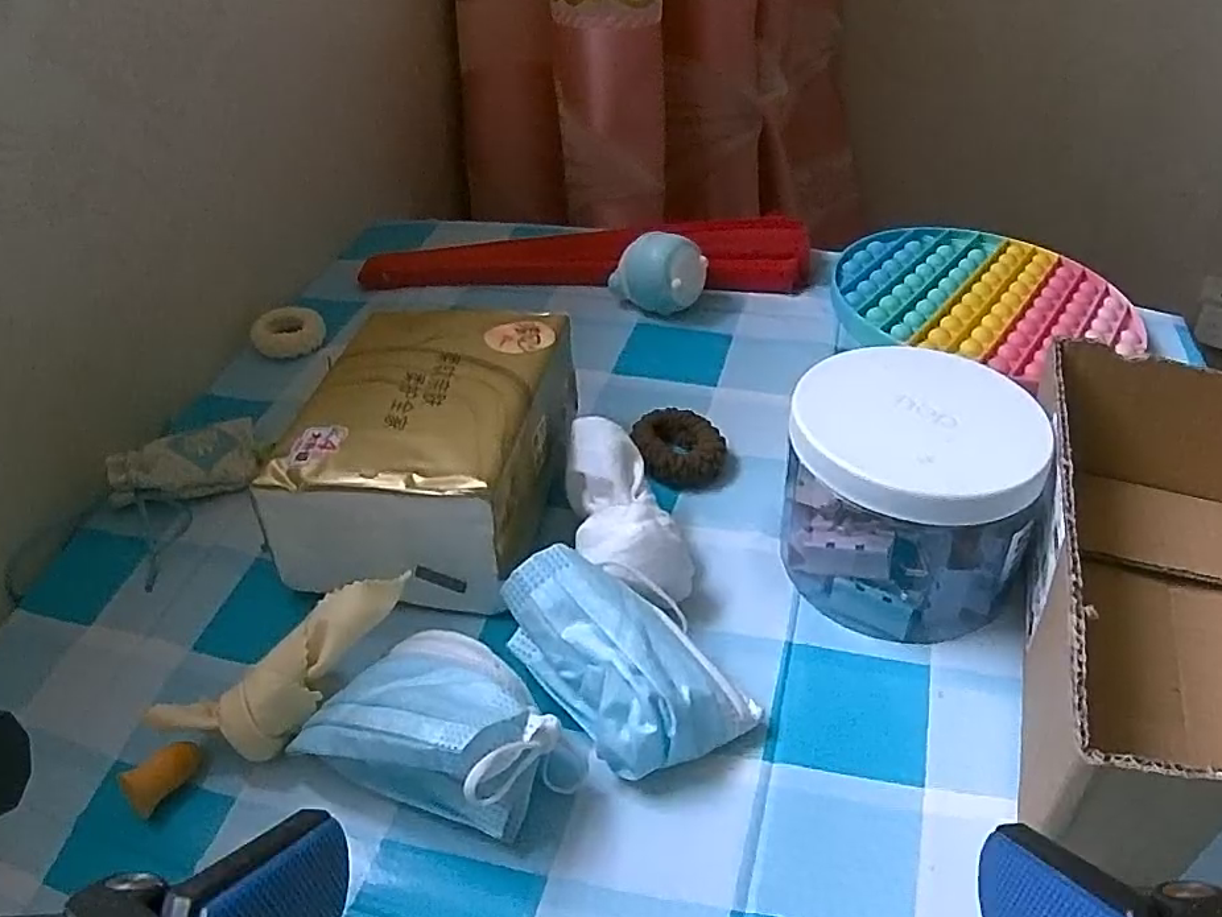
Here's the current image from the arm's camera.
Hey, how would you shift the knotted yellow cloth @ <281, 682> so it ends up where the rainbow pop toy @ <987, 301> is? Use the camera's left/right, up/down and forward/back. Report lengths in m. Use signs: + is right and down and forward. 0.31, -0.20, 0.23
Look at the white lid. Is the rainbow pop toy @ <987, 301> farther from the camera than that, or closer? farther
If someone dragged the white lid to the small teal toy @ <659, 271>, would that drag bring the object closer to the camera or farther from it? farther
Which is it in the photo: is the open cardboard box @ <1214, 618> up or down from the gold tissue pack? down
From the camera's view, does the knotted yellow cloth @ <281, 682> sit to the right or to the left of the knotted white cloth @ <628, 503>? left
